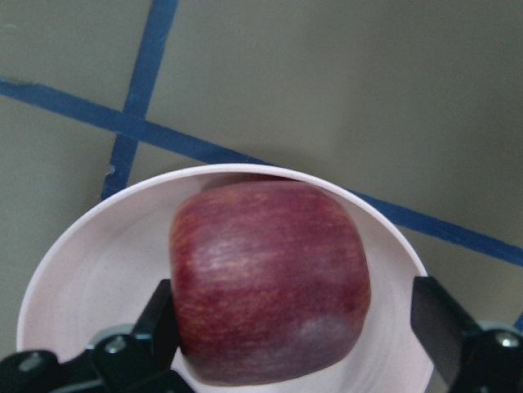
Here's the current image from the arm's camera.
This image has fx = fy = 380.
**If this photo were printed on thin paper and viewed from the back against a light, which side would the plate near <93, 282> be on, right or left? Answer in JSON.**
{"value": "right"}

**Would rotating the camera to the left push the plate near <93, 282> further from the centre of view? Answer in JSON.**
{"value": "no"}

